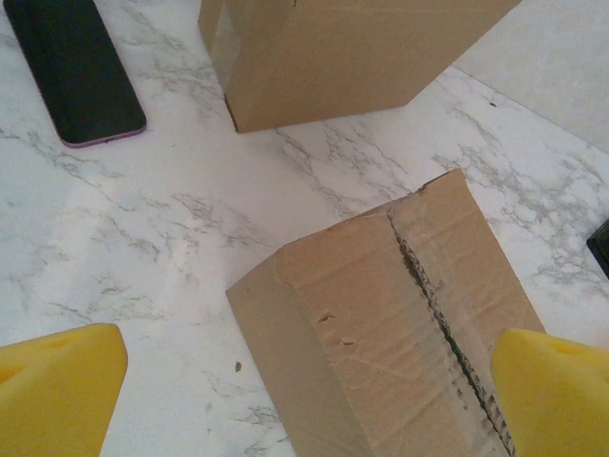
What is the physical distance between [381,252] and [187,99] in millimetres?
268

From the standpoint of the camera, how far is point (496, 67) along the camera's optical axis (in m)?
0.527

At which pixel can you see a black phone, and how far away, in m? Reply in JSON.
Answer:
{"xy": [79, 70], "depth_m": 0.328}

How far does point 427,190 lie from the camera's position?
22.4 centimetres

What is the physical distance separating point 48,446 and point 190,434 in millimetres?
249

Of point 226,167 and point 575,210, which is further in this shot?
point 575,210

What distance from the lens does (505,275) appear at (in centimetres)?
23.2

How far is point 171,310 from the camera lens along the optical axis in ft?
1.010

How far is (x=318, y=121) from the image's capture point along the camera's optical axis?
0.421 metres

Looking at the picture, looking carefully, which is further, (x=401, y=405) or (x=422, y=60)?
(x=422, y=60)

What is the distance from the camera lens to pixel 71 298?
0.284 meters

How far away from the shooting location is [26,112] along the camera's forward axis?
0.311 m

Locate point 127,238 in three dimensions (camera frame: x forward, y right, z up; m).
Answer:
(0.312, -0.146, -0.008)

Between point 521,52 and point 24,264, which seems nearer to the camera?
point 24,264

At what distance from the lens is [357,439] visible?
0.181 m

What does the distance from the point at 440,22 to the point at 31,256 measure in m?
0.373

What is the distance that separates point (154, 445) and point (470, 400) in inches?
8.78

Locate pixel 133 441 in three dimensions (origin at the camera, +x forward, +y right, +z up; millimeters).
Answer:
(272, -124, -154)
